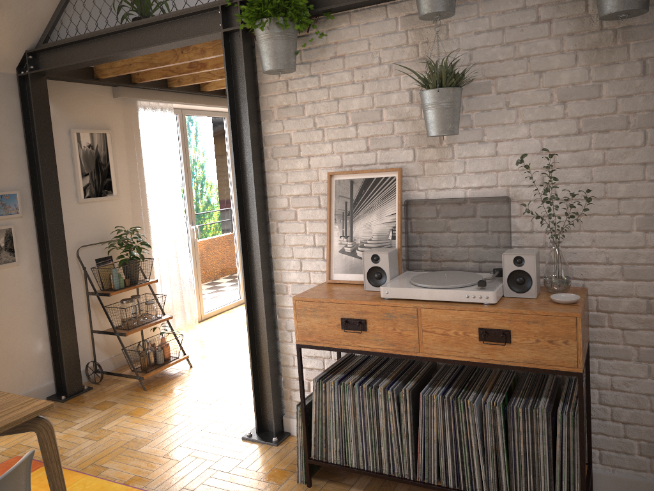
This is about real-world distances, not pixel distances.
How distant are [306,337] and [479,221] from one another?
99 cm

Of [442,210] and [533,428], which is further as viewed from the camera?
[442,210]

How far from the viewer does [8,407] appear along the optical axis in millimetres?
2136

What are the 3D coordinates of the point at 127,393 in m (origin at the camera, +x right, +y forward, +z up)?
(-1.48, 4.19, -1.27)

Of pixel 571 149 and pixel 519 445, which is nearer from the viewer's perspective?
pixel 519 445

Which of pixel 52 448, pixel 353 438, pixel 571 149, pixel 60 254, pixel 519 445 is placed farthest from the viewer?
pixel 60 254

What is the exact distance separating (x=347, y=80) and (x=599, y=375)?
6.06 feet

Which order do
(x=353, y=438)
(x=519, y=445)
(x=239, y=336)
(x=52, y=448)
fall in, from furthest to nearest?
(x=239, y=336) > (x=353, y=438) > (x=519, y=445) > (x=52, y=448)

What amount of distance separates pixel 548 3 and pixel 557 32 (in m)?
0.13

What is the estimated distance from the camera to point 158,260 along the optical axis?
16.8ft

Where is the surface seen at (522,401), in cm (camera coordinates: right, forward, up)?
(81, 234, -74)

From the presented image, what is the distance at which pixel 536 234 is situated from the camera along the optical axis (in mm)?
2590

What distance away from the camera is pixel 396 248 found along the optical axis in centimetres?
275

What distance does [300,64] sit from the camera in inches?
120

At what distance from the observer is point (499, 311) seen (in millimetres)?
2256

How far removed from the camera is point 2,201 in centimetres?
391

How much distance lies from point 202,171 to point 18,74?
7.74ft

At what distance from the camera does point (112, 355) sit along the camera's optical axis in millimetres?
4747

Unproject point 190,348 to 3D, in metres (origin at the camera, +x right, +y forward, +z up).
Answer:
(-1.25, 5.16, -1.16)

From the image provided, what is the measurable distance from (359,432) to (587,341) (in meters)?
1.09

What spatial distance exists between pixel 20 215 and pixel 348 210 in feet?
8.29

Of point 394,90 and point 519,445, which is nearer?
point 519,445

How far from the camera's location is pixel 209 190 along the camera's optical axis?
245 inches
